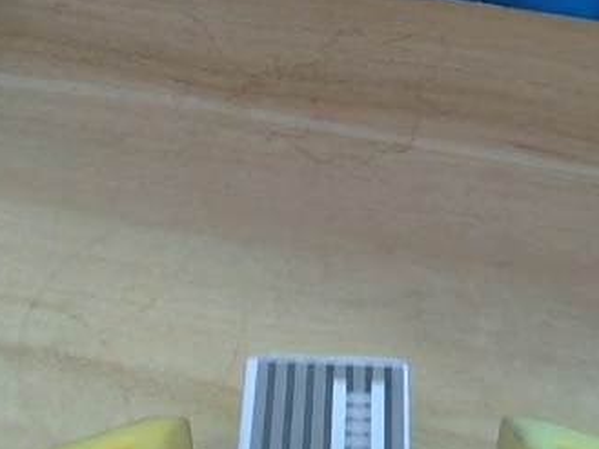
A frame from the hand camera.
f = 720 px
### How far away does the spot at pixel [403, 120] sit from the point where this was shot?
182 millimeters, roughly.

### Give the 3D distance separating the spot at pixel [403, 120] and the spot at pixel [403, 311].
My estimate is 52 millimeters.

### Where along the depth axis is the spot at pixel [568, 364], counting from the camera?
Estimated at 149 millimeters.

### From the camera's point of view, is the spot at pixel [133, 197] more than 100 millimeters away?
Yes

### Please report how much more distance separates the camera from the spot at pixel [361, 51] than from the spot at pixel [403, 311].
Something like 37 millimeters.

